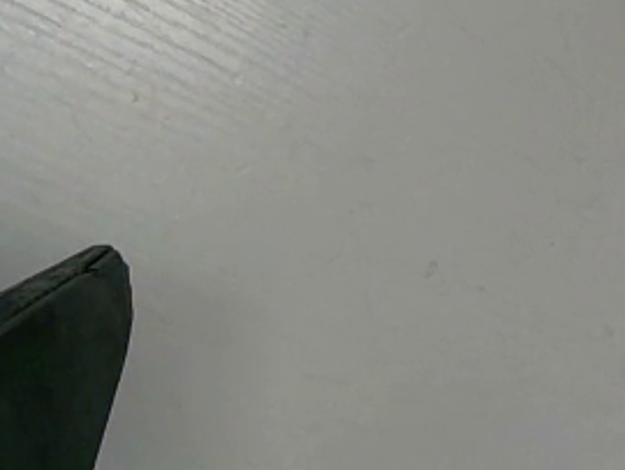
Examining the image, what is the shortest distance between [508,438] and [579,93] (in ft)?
0.455

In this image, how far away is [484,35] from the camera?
1.037ft

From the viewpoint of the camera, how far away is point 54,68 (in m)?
0.252

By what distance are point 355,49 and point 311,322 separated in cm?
9.1

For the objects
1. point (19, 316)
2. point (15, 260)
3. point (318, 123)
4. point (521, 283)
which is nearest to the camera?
point (19, 316)

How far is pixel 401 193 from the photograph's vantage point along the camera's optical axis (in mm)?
313

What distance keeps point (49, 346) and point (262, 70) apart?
0.170 m

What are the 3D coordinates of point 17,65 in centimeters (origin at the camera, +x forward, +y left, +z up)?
(24.7, 7.8, 4.5)

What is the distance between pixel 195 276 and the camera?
0.930 feet

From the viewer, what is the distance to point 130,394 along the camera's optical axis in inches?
11.06

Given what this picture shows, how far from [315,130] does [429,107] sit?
45 mm

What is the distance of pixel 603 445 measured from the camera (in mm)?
388

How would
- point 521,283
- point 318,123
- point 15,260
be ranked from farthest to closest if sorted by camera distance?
1. point 521,283
2. point 318,123
3. point 15,260

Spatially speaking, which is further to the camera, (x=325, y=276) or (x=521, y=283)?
(x=521, y=283)

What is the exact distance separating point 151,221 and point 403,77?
9.7 centimetres

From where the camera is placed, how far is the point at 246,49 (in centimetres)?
27.6

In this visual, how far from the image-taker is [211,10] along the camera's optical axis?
0.881 ft

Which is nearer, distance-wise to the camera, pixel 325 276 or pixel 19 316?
pixel 19 316

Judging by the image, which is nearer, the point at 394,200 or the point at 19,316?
the point at 19,316

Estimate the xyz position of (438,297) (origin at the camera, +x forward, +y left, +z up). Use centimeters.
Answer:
(33.0, -4.6, -2.2)

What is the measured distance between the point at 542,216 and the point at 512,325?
44 mm

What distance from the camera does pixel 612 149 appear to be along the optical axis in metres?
0.357

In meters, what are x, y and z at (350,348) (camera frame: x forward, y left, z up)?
(0.316, -0.014, -0.039)
